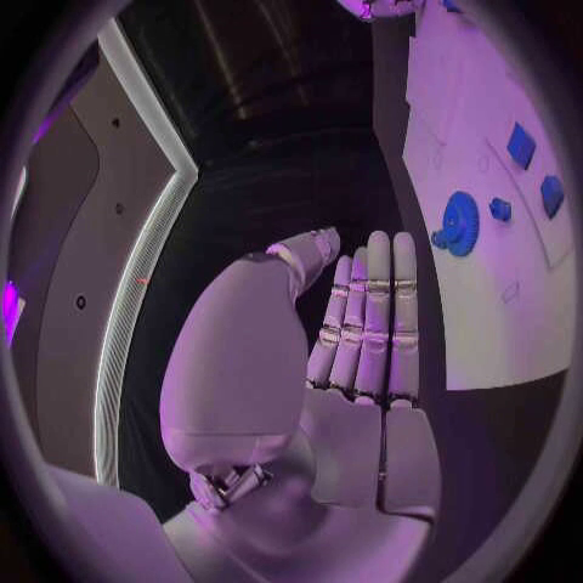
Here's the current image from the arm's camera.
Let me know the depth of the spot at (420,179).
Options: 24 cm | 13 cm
24 cm
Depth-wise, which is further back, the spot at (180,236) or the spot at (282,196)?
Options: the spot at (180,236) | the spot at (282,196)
the spot at (180,236)
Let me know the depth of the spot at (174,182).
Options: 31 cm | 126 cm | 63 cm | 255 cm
126 cm
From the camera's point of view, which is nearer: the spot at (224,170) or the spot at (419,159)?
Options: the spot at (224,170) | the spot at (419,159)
the spot at (419,159)
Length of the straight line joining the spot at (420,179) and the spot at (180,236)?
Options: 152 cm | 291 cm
152 cm
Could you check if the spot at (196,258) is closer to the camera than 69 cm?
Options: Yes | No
No
